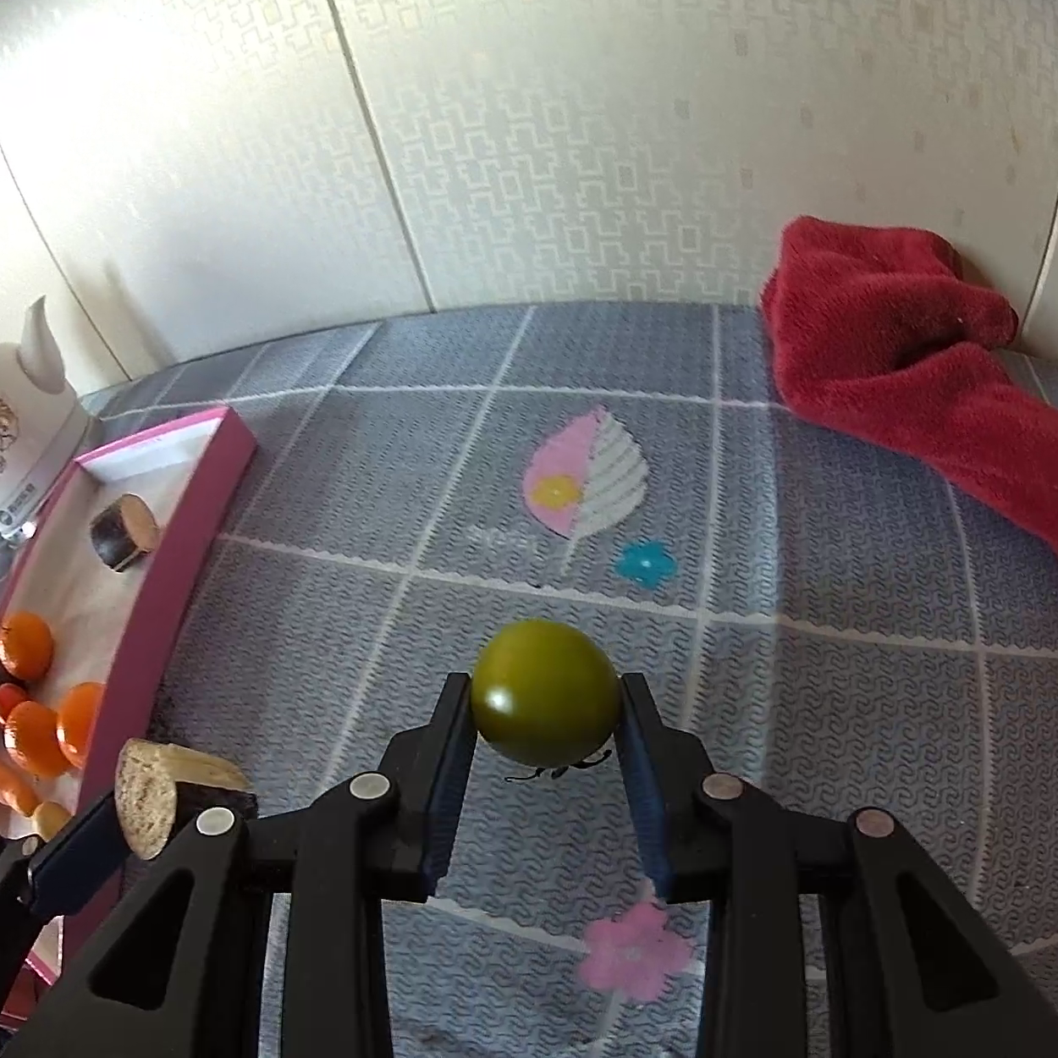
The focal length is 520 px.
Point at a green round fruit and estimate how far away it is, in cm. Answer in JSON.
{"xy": [543, 689], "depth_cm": 10.0}
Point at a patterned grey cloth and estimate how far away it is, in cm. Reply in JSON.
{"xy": [853, 631], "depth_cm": 14.4}
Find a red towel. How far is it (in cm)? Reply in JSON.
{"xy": [882, 341], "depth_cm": 15.4}
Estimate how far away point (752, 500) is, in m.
0.179
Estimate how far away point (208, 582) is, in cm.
20.4
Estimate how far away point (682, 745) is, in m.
0.090
